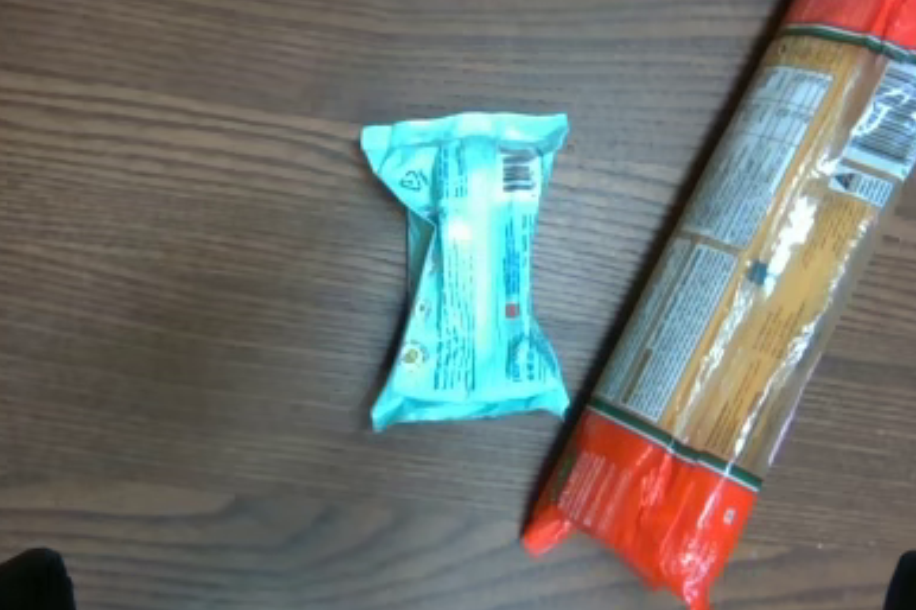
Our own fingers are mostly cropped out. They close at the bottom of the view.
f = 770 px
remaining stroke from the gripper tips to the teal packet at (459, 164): 0.229 m
